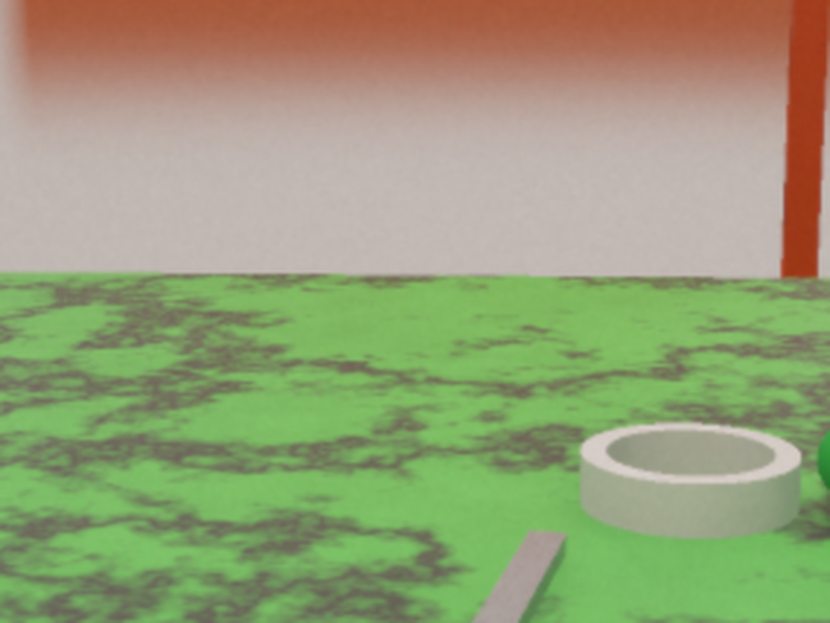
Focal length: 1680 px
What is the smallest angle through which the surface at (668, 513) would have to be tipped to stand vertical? 0 degrees
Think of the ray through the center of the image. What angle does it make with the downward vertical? 79 degrees
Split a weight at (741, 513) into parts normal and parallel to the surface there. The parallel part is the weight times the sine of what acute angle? 90 degrees
